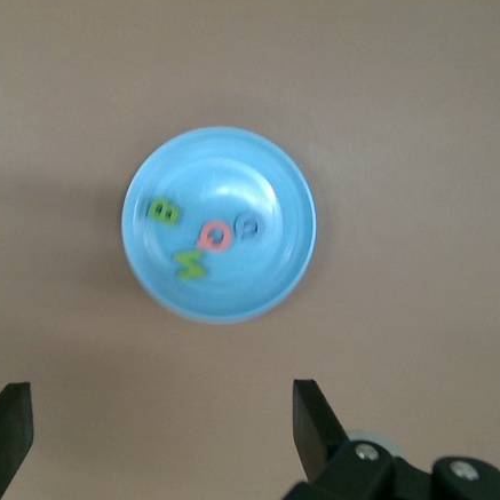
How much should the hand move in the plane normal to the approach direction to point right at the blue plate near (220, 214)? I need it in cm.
Aligning the claw with the blue plate near (220, 214) in the end effector's frame takes 4.4 cm right and 3.7 cm up.

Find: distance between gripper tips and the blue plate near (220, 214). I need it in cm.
The fingertips are 32.0 cm from the blue plate near (220, 214).

